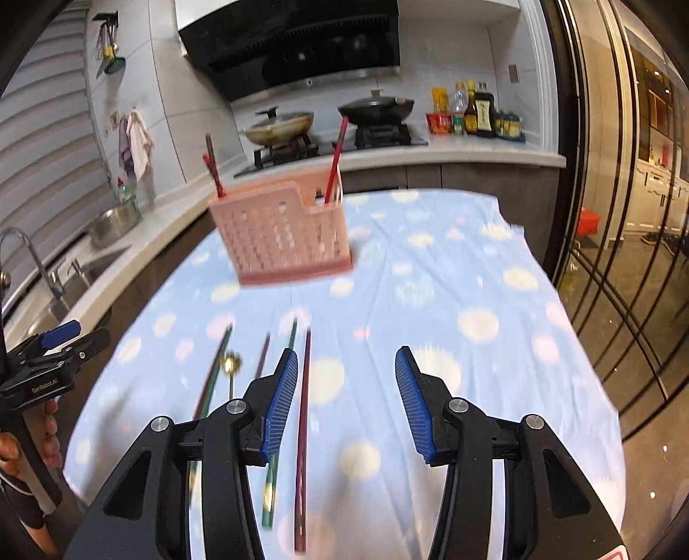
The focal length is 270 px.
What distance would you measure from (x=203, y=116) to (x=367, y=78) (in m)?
0.814

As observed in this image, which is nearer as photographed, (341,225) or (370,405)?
(370,405)

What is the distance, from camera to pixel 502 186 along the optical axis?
0.789m

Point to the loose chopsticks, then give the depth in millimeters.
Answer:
(304, 409), 232 millimeters

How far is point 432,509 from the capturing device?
141 mm

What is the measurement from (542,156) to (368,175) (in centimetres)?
65.9

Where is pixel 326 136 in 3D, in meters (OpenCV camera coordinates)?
(-0.102, -0.801, 1.235)

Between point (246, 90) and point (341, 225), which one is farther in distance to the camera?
point (246, 90)

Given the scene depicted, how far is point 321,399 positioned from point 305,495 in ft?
0.316

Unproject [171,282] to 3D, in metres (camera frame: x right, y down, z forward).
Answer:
(-0.361, -0.016, 0.469)

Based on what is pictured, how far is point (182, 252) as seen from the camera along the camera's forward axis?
696mm

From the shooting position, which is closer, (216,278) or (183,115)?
(216,278)

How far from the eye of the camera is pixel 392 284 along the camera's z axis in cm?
35.5

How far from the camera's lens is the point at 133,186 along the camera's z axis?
84.4cm

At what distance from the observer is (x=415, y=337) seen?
27.9 centimetres

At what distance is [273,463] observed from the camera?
19.1 centimetres

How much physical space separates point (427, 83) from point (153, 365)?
1.520 m

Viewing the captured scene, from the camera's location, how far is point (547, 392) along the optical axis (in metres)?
0.191
